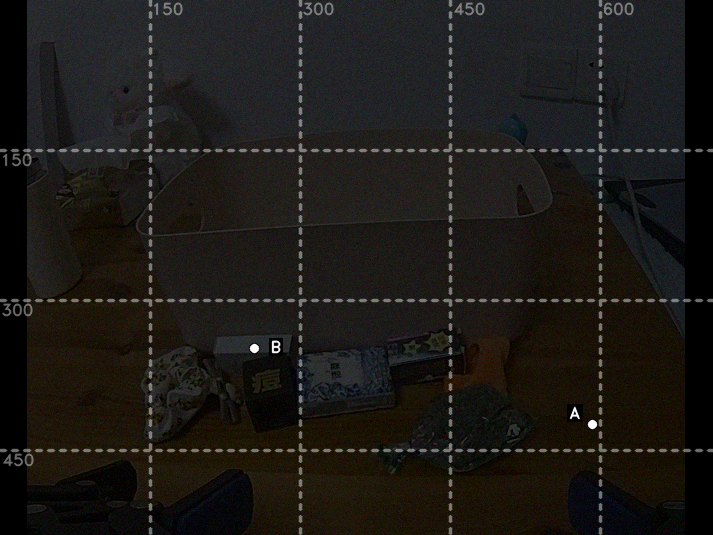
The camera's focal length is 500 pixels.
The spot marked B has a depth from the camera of 35.2 centimetres.
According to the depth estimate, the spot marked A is 29.7 centimetres from the camera.
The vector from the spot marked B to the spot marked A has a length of 23.8 centimetres.
